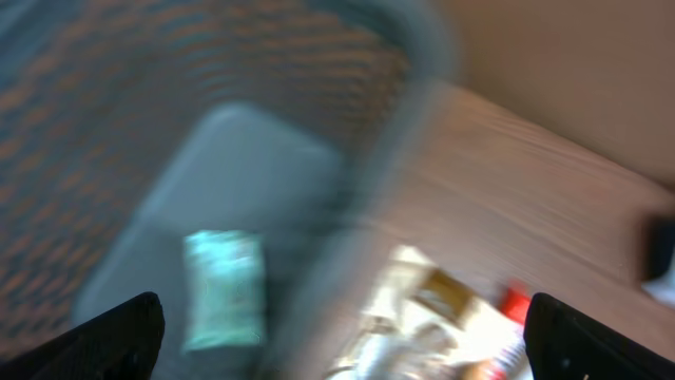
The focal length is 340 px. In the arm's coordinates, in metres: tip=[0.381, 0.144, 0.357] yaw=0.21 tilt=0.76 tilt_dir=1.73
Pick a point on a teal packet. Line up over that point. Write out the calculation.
Teal packet: at (220, 290)
Where the gripper would land: (322, 301)
Offset right in the image ≈ -0.124 m
Offset up in the image ≈ 0.011 m
Image right, in the arm's axes = (cos(yaw), sin(yaw)) = (cos(0.21), sin(0.21)) = (0.978, 0.208)
Image up, in the arm's axes = (-sin(yaw), cos(yaw)) = (-0.208, 0.978)
Move = offset right × image right + offset up × image up = -0.124 × (0.978, 0.208) + 0.011 × (-0.208, 0.978) = (-0.124, -0.015) m
Target = tip + move = (0.381, 0.144) + (-0.124, -0.015) = (0.257, 0.129) m
Distance to move = √((-0.124)² + (-0.015)²) = 0.125 m
Lined up before moving (within 0.02 m)? 0.125 ≥ 0.02, so no
